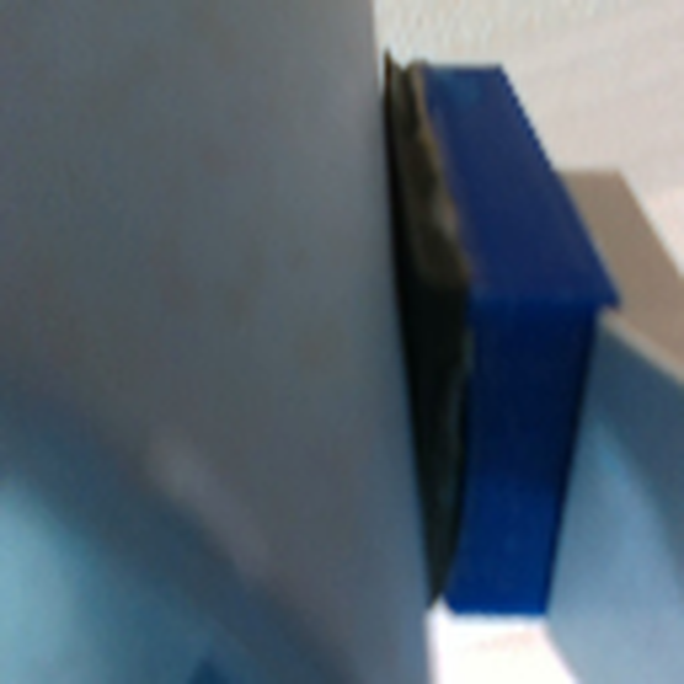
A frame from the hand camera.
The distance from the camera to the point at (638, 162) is 14.9 centimetres.
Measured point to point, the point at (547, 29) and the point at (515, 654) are 19.0 centimetres apart.
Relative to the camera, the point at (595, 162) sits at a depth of 14.8 centimetres.
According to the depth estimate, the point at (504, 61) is 13.5 centimetres from the camera.
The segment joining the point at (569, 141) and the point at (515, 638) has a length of 16.1 centimetres.
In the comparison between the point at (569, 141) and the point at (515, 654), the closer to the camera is the point at (569, 141).
